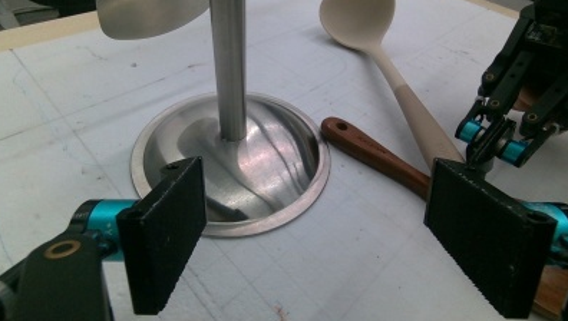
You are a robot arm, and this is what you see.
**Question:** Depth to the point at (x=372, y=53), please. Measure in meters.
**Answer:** 0.348

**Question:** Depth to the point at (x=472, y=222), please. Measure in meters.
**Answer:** 0.081

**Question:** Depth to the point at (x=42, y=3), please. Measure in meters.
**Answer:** 0.904

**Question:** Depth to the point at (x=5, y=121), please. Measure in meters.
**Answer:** 0.244

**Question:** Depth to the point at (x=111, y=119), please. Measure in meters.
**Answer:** 0.255

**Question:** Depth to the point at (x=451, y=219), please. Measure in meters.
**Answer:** 0.090

